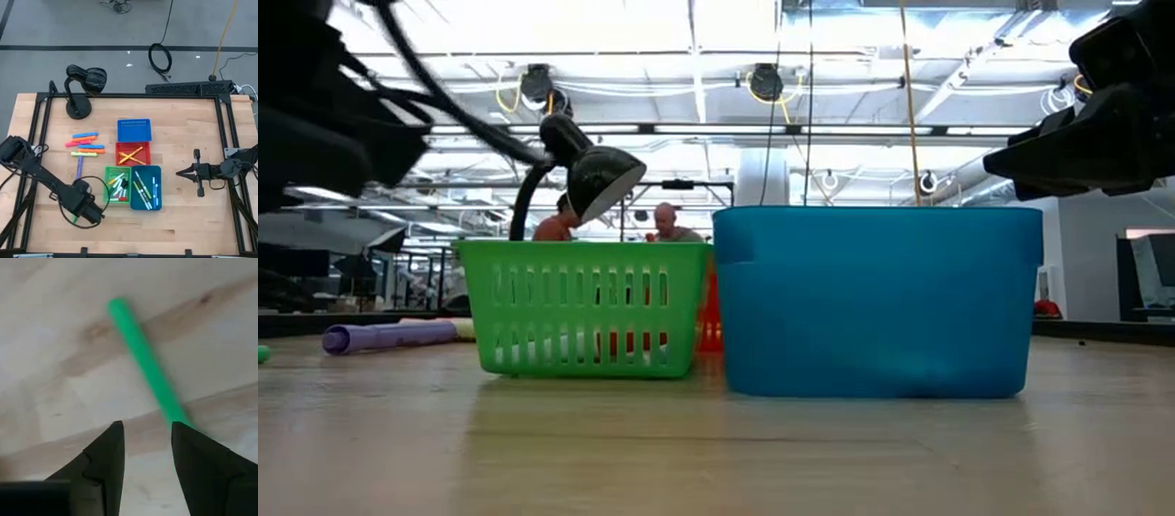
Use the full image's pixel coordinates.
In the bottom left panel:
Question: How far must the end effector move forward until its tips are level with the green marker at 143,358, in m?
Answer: Roughly 0.024 meters.

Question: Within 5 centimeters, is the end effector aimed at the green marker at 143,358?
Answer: yes

